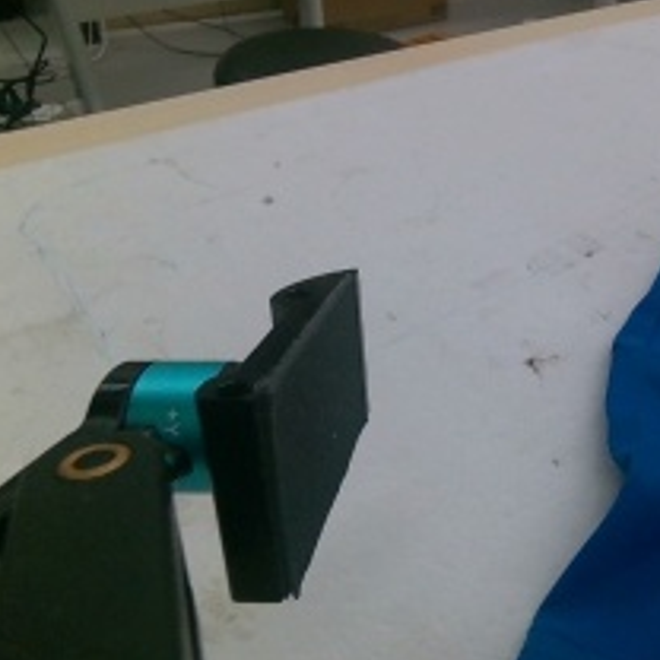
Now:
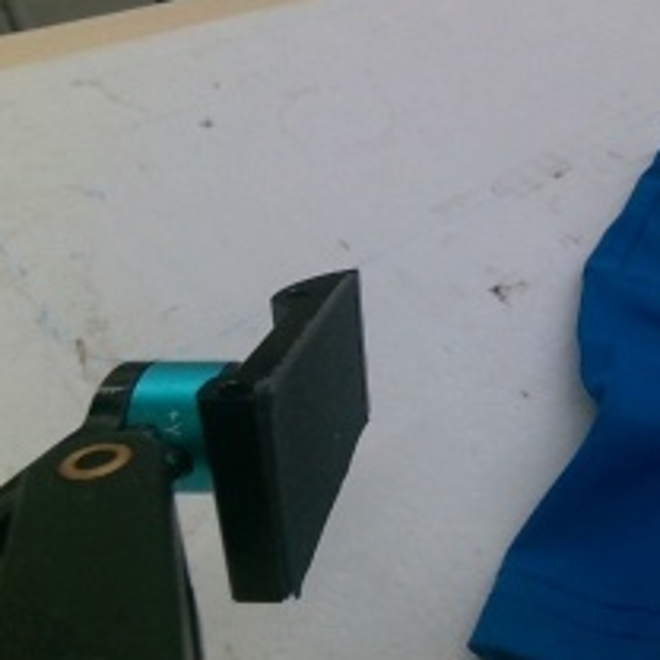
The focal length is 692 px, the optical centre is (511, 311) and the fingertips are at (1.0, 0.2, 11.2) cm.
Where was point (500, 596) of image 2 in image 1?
[530, 653]
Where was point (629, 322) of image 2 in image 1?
[656, 395]
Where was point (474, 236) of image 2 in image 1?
[511, 311]
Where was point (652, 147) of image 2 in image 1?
out of view
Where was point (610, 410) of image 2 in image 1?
[637, 479]
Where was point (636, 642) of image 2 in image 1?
out of view
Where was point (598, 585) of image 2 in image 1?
[623, 646]
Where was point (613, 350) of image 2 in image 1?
[640, 422]
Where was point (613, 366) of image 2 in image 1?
[640, 437]
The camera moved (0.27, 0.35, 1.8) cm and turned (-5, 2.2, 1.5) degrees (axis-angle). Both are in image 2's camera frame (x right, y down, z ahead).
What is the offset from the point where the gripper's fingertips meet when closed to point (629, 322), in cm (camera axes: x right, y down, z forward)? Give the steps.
Match in image 1: (656, 395)
Lens distortion: small
Corrected for the turn = (656, 395) rotated by (5, -2.2, -1.5) degrees = (629, 330)
Disparity in y = 330 - 322 = 8 px, too small to triangulate
Depth ≈ 22.2 cm
Right of the camera = (x - centre x) · depth / focal length = (629 - 511) · 22.2 / 692 = 3.8 cm
Down from the camera = (y - centre y) · depth / focal length = (322 - 311) · 22.2 / 692 = 0.4 cm
Offset = (right, down, depth) - fingertips = (3.8, 0.4, 22.2) - (1.0, 0.2, 11.2) = (2.8, 0.2, 11.0) cm
Between the fingers? no
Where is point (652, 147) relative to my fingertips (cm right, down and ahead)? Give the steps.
Match in image 1: out of view, so can't triangulate
Depth ≈ 31.0 cm
Right of the camera = (x - centre x) · depth / focal length = (652 - 511) · 31.0 / 692 = 6.3 cm
Down from the camera = (y - centre y) · depth / focal length = (147 - 311) · 31.0 / 692 = -7.3 cm
Offset = (right, down, depth) - fingertips = (6.3, -7.3, 31.0) - (1.0, 0.2, 11.2) = (5.3, -7.5, 19.8) cm
Between the fingers? no
